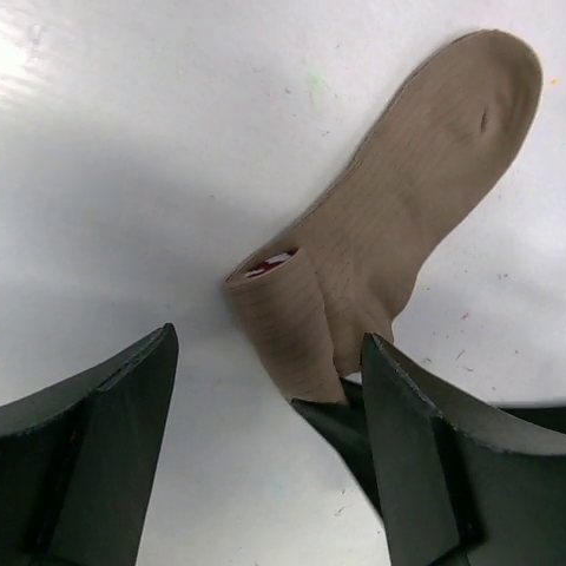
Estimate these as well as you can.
**How far is the tan fabric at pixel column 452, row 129 laterally from where the fingertips are?**
Right 9.2 cm

**Tool tip moves 10 cm along its heading. Still short of the tan fabric afterwards? Yes or no?**
Yes

